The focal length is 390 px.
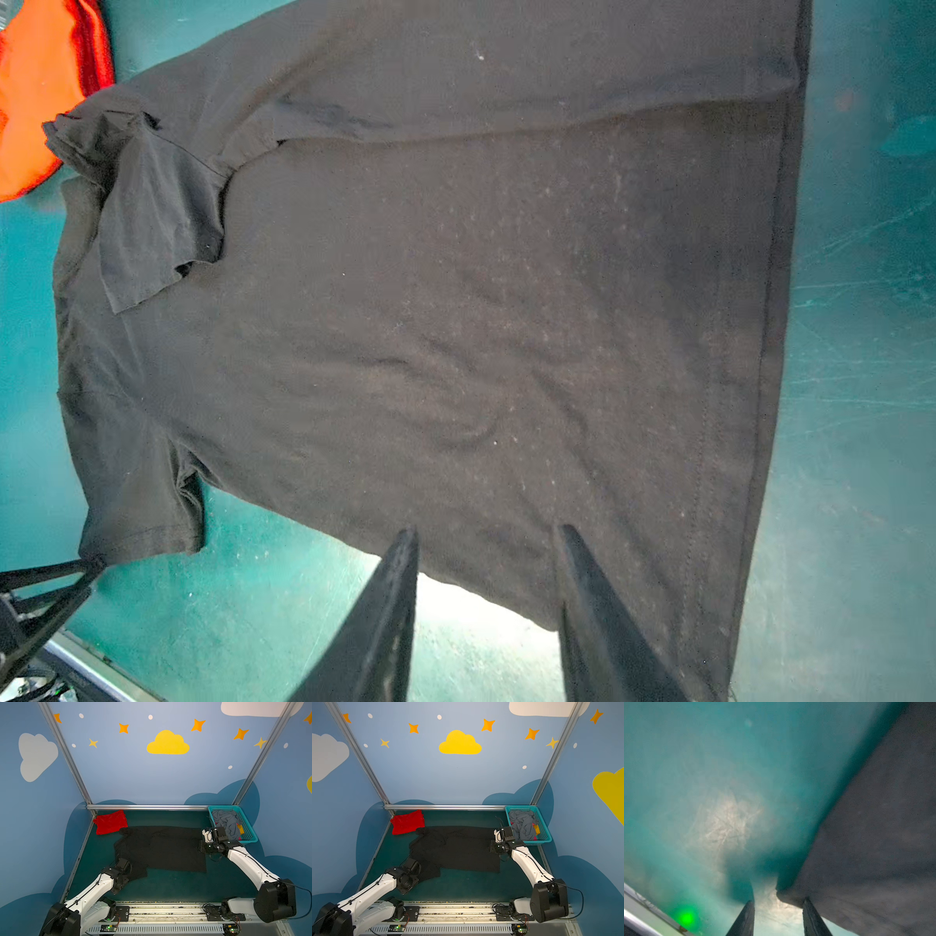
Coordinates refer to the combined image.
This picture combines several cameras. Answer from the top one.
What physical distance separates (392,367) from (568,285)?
0.12 metres

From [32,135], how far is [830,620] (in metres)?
0.73

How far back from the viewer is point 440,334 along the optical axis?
0.24 meters

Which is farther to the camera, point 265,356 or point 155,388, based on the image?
point 155,388

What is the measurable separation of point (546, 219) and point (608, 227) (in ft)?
0.11

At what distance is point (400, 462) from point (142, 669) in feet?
1.17

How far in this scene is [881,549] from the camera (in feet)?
0.52

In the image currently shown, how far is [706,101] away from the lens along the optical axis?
0.585 feet

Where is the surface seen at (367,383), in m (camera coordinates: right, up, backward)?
(-0.067, -0.019, -0.267)

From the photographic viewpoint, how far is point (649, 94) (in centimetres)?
18.8

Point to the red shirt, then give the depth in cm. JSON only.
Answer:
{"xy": [19, 103], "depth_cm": 41.8}

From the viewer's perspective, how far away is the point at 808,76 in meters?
0.16

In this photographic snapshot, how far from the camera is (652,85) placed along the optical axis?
18.8 centimetres

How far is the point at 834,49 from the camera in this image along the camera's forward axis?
0.16 metres

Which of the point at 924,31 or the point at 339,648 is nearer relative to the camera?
the point at 339,648

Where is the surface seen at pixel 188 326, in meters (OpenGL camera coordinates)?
(-0.243, 0.021, -0.351)

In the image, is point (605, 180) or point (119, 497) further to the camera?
point (119, 497)

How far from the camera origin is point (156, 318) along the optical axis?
0.37 metres
